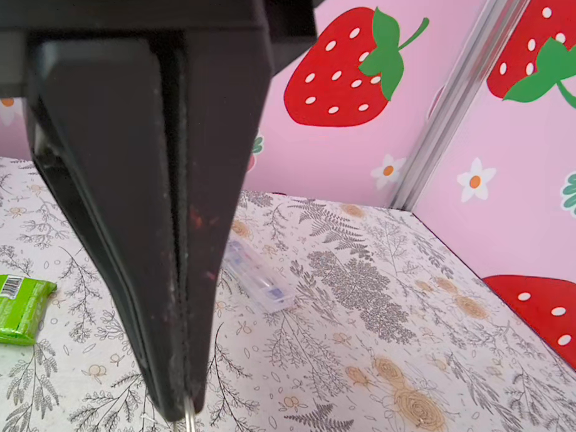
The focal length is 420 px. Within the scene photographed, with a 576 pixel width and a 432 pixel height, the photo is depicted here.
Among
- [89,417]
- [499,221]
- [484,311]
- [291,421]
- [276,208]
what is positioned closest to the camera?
[89,417]

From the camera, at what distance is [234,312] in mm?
422

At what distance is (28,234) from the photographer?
0.40 m

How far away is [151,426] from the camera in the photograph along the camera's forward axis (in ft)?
0.93

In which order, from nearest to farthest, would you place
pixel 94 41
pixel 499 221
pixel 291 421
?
1. pixel 94 41
2. pixel 291 421
3. pixel 499 221

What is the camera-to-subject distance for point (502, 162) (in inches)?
28.14

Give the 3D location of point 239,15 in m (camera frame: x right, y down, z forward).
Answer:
(-0.010, -0.035, 0.083)

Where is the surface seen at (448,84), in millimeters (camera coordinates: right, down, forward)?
(238, -191, 774)

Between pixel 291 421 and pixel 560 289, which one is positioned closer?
pixel 291 421

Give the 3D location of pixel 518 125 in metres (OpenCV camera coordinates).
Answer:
(0.306, -0.114, 0.704)

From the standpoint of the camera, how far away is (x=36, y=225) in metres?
0.42

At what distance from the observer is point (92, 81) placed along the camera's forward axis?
0.220 feet

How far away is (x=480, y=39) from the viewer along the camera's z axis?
2.432 ft

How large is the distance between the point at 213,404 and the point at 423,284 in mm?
364

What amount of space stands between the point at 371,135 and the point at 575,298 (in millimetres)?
348

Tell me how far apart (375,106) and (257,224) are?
0.30m

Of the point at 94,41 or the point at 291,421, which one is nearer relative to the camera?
the point at 94,41

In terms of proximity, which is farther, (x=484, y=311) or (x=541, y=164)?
(x=541, y=164)

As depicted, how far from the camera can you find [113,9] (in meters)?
0.07

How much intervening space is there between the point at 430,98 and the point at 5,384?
2.402 feet

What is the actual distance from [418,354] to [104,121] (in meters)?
0.46

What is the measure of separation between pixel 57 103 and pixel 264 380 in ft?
1.10

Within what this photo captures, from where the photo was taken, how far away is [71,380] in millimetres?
284
